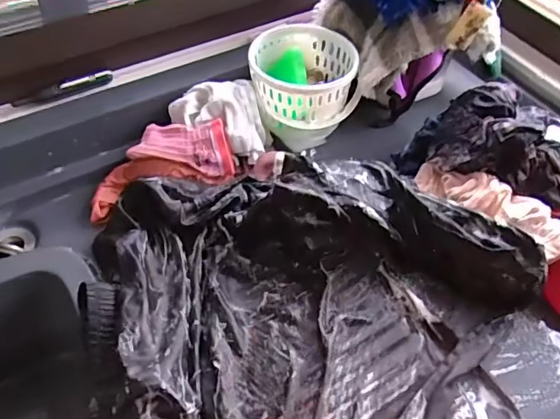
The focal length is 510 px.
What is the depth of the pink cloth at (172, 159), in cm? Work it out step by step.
Opposite edges: (91, 202), (233, 154)
Real size ≈ 18.3 cm
Size in the image = sqrt((233 - 91)^2 + (202 - 154)^2) = 150 px
Depth = focal length * real size / size in the image = 510 * 18.3 / 150 = 62.2 cm
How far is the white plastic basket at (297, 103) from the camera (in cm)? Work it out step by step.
Opposite edges: (302, 23), (302, 151)
Real size ≈ 17.0 cm
Size in the image = 151 - 23 = 128 px
Depth = focal length * real size / size in the image = 510 * 17.0 / 128 = 67.7 cm
